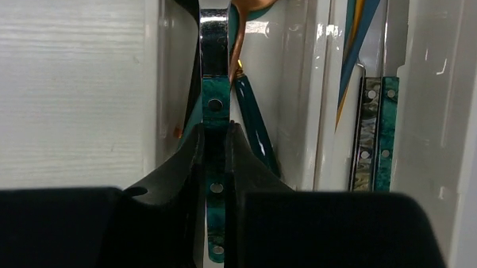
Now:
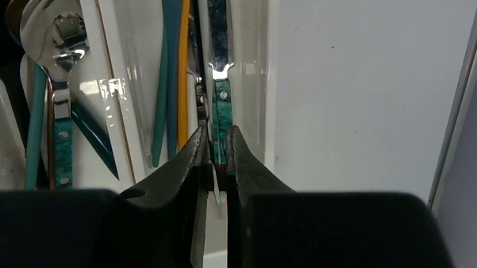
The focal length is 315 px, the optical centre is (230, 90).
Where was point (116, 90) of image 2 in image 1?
[331, 40]
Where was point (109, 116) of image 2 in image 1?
[317, 68]
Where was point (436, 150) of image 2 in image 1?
out of view
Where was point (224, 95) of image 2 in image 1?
[391, 94]
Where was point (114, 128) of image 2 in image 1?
[318, 83]
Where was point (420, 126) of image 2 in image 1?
out of view
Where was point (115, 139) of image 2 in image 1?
[315, 97]
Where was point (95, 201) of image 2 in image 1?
on the gripper
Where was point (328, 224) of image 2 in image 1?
on the gripper
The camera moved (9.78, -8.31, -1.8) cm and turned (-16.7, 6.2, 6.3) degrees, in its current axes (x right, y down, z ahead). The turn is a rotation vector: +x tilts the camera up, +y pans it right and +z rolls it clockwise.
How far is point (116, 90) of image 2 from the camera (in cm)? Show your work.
Match in image 1: (331, 40)
Lens distortion: small
Corrected for the turn = (331, 40) rotated by (16.7, -6.2, -6.3) degrees = (291, -69)
Shift in x = 291 − 116 = 175 px
Pixels from centre = 291 − 230 = 61 px
Depth = (focal length × move right − pixels from centre × move ahead) ÷ shift = (315 × 9.78 − 61 × (-1.8)) ÷ 175 = (3080.7 − (-109.8)) ÷ 175 = 3190.5 ÷ 175 = 18.2 cm
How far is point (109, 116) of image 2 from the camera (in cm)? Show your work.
Match in image 1: (317, 68)
Lens distortion: small
Corrected for the turn = (317, 68) rotated by (16.7, -6.2, -6.3) degrees = (278, -35)
Shift in x = 278 − 109 = 169 px
Pixels from centre = 278 − 230 = 48 px
Depth = (focal length × move right − pixels from centre × move ahead) ÷ shift = (315 × 9.78 − 48 × (-1.8)) ÷ 169 = (3080.7 − (-86.4)) ÷ 169 = 3167.1 ÷ 169 = 18.7 cm
